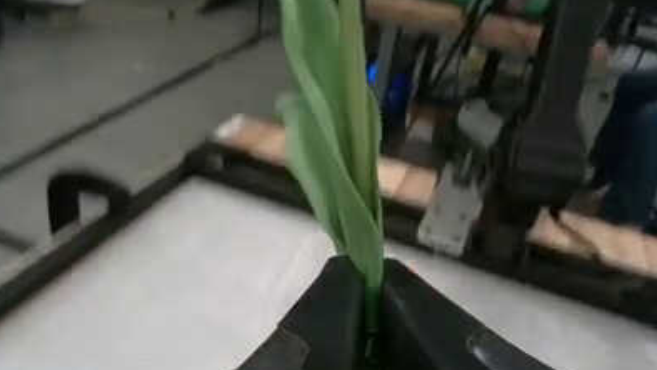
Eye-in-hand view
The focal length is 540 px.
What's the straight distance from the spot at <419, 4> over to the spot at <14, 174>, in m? 1.645
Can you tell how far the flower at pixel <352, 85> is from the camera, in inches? 4.0
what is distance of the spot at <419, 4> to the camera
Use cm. 183.1
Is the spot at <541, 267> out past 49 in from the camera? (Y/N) N.
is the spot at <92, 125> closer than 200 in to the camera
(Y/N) Y.
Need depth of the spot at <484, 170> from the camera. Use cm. 56.0
